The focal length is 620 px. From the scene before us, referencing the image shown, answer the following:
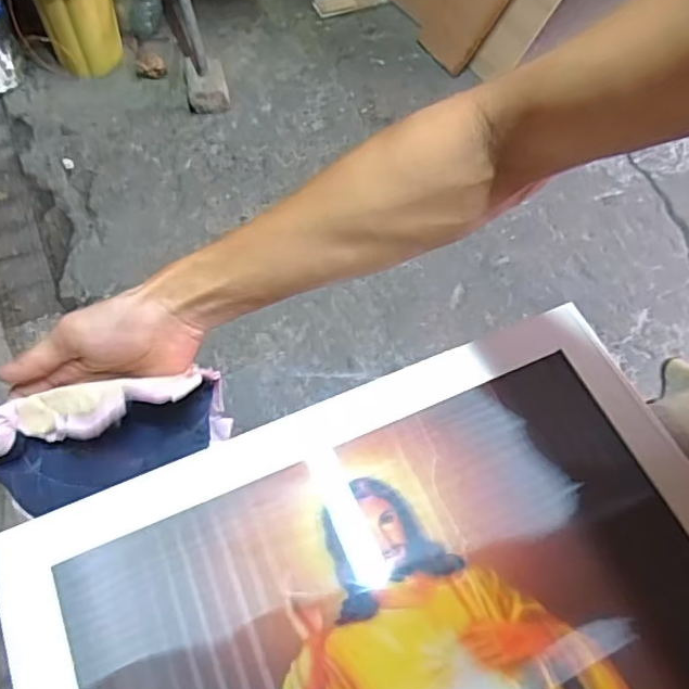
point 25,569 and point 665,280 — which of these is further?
point 665,280

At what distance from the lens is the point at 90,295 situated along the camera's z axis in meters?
1.32

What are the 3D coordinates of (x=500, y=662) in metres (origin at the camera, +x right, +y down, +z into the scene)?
(0.090, 0.184, 0.362)

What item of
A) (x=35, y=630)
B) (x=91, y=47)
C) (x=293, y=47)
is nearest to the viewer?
(x=35, y=630)

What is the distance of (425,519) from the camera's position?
395 mm

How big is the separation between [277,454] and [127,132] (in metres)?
1.43

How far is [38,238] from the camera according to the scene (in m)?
1.35

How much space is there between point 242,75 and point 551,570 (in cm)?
152.7

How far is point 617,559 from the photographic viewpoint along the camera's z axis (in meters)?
0.66

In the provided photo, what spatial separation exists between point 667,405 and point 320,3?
1.81 meters

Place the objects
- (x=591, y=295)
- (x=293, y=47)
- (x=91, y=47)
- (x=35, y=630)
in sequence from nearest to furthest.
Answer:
(x=35, y=630) → (x=591, y=295) → (x=91, y=47) → (x=293, y=47)

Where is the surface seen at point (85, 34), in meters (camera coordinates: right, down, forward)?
(-0.660, -0.790, 1.542)

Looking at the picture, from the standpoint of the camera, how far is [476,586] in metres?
0.38

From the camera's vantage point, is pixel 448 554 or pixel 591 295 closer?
pixel 448 554

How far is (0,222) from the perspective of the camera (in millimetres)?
1375

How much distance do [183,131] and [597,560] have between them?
1.39 metres

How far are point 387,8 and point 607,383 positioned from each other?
1.72m

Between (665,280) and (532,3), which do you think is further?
(532,3)

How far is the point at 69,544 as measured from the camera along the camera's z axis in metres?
0.37

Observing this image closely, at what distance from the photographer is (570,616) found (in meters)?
0.64

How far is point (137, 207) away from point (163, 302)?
3.651 feet

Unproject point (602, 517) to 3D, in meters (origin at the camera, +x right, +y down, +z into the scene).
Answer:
(0.276, 0.184, 0.674)

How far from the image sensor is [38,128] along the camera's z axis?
4.803 ft
